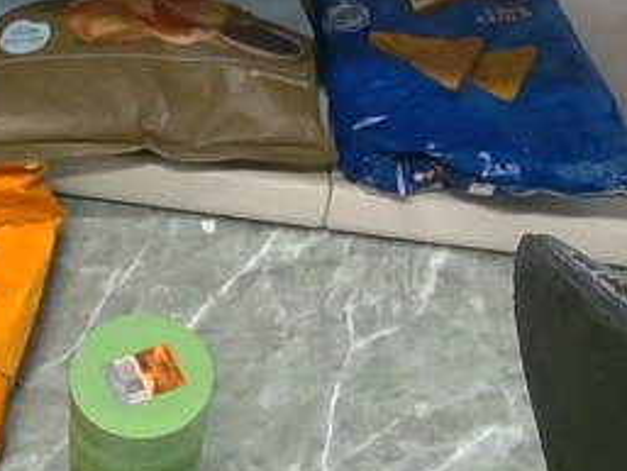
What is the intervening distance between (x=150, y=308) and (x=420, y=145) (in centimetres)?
16.0

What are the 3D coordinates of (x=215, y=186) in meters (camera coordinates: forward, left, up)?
(0.507, 0.052, 0.027)

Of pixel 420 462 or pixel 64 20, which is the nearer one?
pixel 420 462

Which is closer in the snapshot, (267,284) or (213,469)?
(213,469)

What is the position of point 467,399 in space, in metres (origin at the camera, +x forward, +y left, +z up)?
(0.478, -0.074, -0.078)

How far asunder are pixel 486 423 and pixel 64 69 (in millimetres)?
273

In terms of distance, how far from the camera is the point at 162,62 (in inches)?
19.45

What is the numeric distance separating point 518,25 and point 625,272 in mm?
164

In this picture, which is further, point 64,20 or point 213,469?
point 64,20

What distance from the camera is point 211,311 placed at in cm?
48.3

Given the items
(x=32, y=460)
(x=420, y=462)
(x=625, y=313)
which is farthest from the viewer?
(x=420, y=462)

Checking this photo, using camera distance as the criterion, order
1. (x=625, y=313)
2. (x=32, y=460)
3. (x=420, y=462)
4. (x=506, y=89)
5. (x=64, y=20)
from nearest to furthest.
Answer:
1. (x=625, y=313)
2. (x=32, y=460)
3. (x=420, y=462)
4. (x=64, y=20)
5. (x=506, y=89)

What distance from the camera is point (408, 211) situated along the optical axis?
0.52 metres

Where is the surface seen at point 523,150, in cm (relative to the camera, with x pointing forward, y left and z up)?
(49.9, -10.9, 4.5)

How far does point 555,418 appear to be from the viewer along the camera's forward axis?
0.13 meters

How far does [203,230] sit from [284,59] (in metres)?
0.10

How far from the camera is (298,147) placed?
503mm

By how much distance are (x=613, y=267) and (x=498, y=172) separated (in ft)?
0.35

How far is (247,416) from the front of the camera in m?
0.45

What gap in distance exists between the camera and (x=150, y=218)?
513 mm

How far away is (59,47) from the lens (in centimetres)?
48.7

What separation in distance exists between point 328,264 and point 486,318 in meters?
0.09

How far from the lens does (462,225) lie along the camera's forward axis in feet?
1.72
